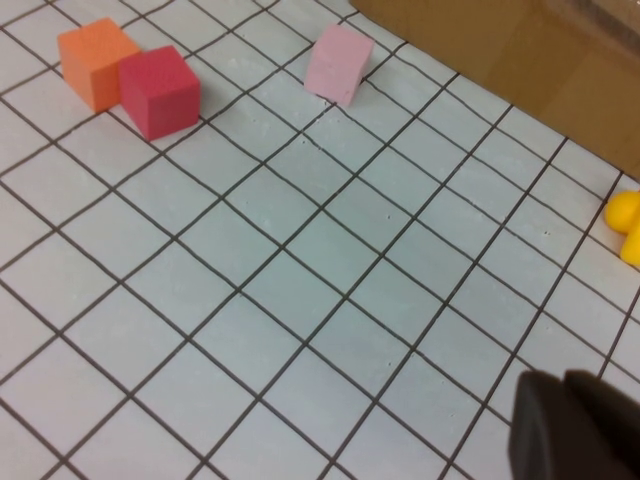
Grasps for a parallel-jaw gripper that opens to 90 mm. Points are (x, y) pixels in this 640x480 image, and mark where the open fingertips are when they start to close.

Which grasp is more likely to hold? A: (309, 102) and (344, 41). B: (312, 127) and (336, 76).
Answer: A

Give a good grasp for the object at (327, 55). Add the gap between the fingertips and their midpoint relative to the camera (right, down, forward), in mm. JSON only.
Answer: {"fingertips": [[298, 57], [372, 91]], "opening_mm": 59, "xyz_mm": [13, -129, 437]}

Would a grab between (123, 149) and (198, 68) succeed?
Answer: Yes

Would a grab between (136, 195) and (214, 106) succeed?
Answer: No

